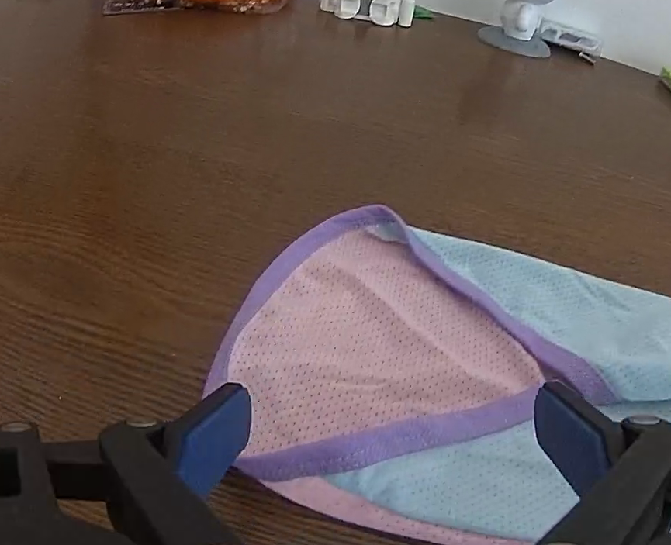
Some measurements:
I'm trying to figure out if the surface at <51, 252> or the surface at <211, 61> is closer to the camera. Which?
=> surface at <51, 252>
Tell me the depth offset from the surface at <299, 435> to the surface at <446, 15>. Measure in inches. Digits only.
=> 18.3
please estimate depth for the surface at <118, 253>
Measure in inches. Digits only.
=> 10.5
